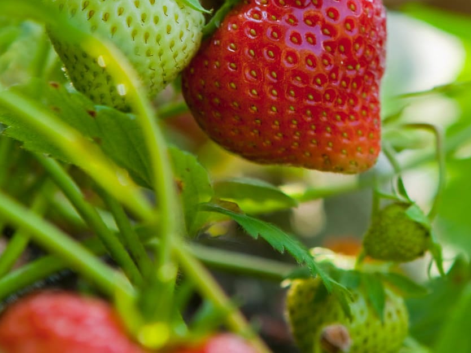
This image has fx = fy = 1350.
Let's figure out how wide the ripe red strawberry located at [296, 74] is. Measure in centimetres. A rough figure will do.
4 cm wide.
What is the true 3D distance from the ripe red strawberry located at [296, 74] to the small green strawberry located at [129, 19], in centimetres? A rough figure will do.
About 4 cm.
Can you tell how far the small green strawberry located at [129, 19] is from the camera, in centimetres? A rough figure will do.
It's about 23 cm away.
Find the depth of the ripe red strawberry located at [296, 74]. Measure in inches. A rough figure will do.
10 in, roughly.
